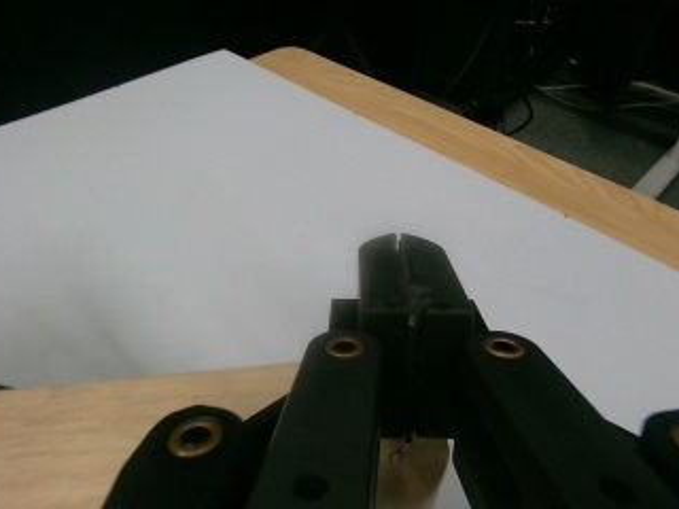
Question: which is deeper point (565,75) or point (349,240)
Use a full sentence.
Answer: Between point (565,75) and point (349,240), the more distant from the lens is point (565,75).

Question: which is deeper point (202,306) or point (624,397)
Use a full sentence.
Answer: Between point (202,306) and point (624,397), the more distant from the lens is point (202,306).

Question: which is deeper point (340,361) or point (503,117)
Use a full sentence.
Answer: Between point (340,361) and point (503,117), the more distant from the lens is point (503,117).

Question: From where this photo was taken, how far away is point (238,257)? Use a full sentence.
Answer: The camera sees point (238,257) at a depth of 293 mm.

Question: Report the point-to-point distance between point (340,361) and point (238,257). Use a full sentence.
Answer: The straight-line distance between point (340,361) and point (238,257) is 235 mm.

Question: I want to know how far point (565,75) is from point (202,306). Use a full sentence.
Answer: The estimated distance from point (202,306) to point (565,75) is 2000 mm.

